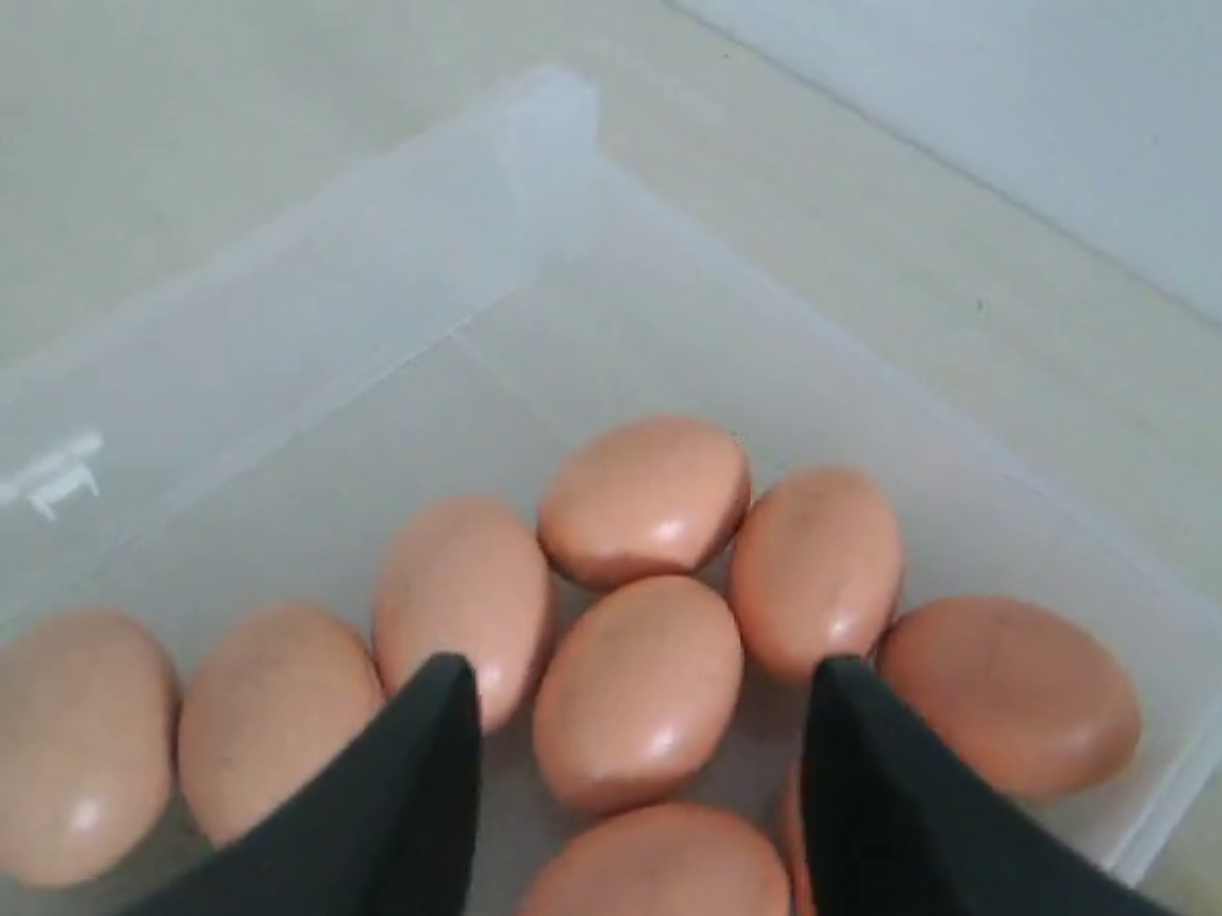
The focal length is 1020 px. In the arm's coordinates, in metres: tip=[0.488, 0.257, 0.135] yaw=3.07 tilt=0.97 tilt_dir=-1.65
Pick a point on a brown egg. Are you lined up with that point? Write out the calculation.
Brown egg: at (668, 898)
Spot straight below the gripper: (632, 902)
Gap right in the image ≈ 0.007 m
Gap up in the image ≈ 0.001 m
Image right, in the arm's axes = (cos(yaw), sin(yaw)) = (cos(3.07), sin(3.07)) = (-0.997, 0.072)
Image up, in the arm's axes = (-sin(yaw), cos(yaw)) = (-0.072, -0.997)
Move = gap right × image right + gap up × image up = 0.007 × (-0.997, 0.072) + 0.001 × (-0.072, -0.997) = (-0.007, 0.000) m
New position = tip + move = (0.488, 0.257) + (-0.007, 0.000) = (0.481, 0.257) m
Length of the move = √((-0.007)² + 0.000²) = 0.007 m
Lined up (within 0.02 m)? 0.007 < 0.02, so yes
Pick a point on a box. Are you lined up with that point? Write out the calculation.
Box: at (484, 300)
Spot straight below the gripper: (632, 902)
Gap right in the image ≈ -0.052 m
Gap up in the image ≈ 0.188 m
Image right, in the arm's axes = (cos(yaw), sin(yaw)) = (cos(3.07), sin(3.07)) = (-0.997, 0.072)
Image up, in the arm's axes = (-sin(yaw), cos(yaw)) = (-0.072, -0.997)
Move = gap right × image right + gap up × image up = -0.052 × (-0.997, 0.072) + 0.188 × (-0.072, -0.997) = (0.038, -0.191) m
New position = tip + move = (0.488, 0.257) + (0.038, -0.191) = (0.526, 0.066) m
Length of the move = √(0.038² + (-0.191)²) = 0.195 m
Lined up (within 0.02 m)? 0.195 ≥ 0.02, so no
